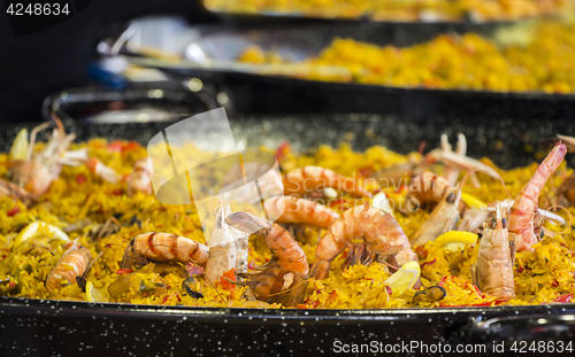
Q1. Where along the depth axis is the point at (380, 273), counting from the camera? Reply in plain English.
A1. Depth: 28.6 inches.

Q2. Give me the direct distance from the whole shrimp at (531, 199) to the lemon wedge at (36, 229). Reply in plain English.
A2. 20.2 inches or so.

Q3. Which one is closer to the lens, the point at (296, 179) or the point at (531, 239), in this image? Reply in plain English.
A3. Pretty sure it's the point at (531, 239).

Q4. what is distance between the point at (296, 179) and the point at (531, 239)
Reply in plain English.
A4. About 10.9 inches.

Q5. Estimate how far from the lens the lemon wedge at (36, 229) is. Reply in plain English.
A5. Roughly 33.7 inches.

Q6. Give an estimate of the distance between the point at (574, 287) and the point at (380, 273). Reply in plain English.
A6. Straight line: 7.0 inches.

